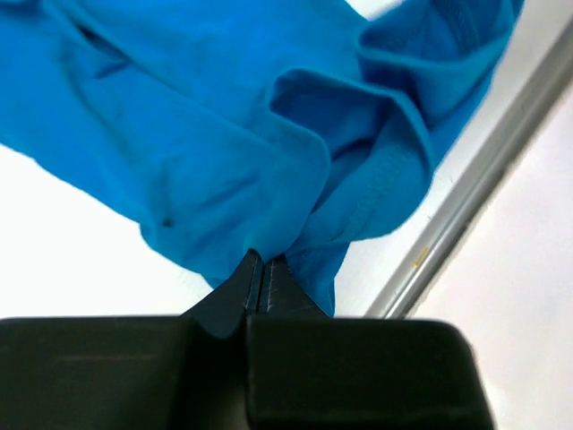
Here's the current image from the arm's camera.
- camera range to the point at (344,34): 23.5 centimetres.
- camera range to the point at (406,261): 27.6 centimetres.
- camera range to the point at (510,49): 27.3 centimetres.
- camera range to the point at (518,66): 27.6 centimetres.
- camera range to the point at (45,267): 22.2 centimetres.
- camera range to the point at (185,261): 22.2 centimetres.
